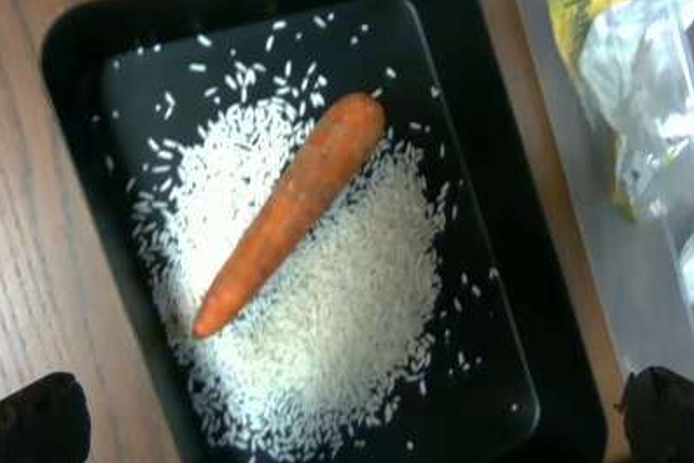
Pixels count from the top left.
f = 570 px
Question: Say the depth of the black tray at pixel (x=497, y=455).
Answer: The camera is 299 millimeters from the black tray.

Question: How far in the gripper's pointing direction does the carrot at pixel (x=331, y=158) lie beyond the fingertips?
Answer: 160 millimeters from the fingertips.

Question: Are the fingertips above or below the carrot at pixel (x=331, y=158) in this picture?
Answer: The fingertips appear below the carrot at pixel (x=331, y=158) in the picture.

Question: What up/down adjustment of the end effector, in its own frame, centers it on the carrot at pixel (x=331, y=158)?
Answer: Move 21 millimeters down.

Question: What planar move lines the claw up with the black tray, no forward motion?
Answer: Go 77 millimeters right and 181 millimeters down.

